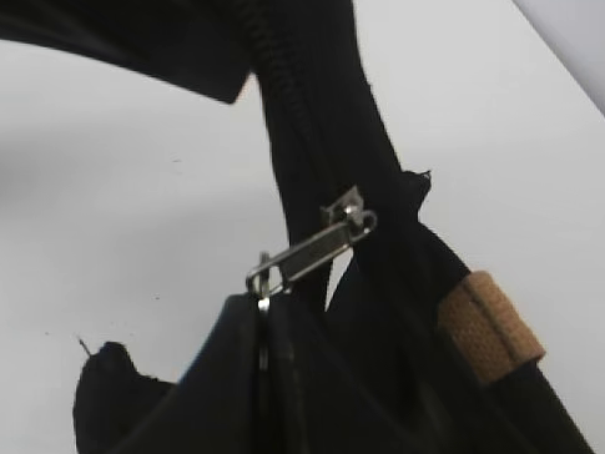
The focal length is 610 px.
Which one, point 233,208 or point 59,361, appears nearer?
point 59,361

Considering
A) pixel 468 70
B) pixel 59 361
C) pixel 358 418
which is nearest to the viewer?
pixel 358 418

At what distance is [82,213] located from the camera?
1.247 ft

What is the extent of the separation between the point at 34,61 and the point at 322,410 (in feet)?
1.466

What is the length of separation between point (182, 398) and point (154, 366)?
0.262 meters

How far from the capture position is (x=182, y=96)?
1.444 feet

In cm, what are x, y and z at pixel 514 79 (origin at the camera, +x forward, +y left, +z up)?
(47.0, -15.9, 11.1)

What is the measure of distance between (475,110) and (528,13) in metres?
0.139

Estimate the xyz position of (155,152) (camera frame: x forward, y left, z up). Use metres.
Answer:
(0.410, 0.100, 0.050)

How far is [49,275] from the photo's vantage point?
35.6cm

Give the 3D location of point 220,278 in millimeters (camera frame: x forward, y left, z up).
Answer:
(362, 49, -31)

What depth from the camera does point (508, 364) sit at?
0.545 feet

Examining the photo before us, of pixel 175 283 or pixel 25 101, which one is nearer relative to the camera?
pixel 175 283

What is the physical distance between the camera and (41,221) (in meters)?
0.375

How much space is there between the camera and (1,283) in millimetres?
351

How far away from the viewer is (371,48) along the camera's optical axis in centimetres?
47.9

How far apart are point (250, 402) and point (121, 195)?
0.329 metres

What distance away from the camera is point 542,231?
1.298 feet

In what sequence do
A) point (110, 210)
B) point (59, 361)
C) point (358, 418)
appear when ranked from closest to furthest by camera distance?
1. point (358, 418)
2. point (59, 361)
3. point (110, 210)

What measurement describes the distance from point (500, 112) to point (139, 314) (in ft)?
0.950

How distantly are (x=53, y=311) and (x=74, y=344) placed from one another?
0.025 meters

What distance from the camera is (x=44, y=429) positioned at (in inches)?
12.17

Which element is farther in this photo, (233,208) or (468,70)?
(468,70)
